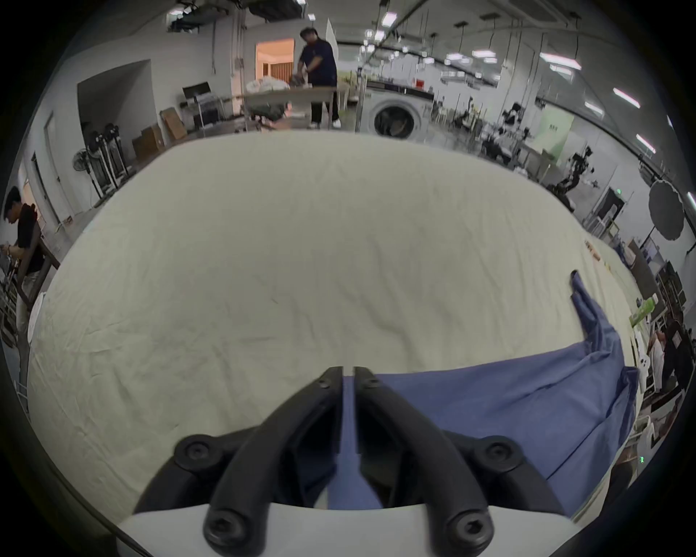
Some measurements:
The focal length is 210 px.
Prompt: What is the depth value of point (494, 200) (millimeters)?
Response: 405 millimeters

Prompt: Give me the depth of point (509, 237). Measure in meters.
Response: 0.311 meters

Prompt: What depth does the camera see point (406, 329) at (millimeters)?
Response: 186 millimeters

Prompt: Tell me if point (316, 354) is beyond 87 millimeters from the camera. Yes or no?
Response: yes

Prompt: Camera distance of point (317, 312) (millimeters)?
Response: 188 millimeters

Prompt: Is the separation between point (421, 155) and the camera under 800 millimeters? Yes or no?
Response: yes

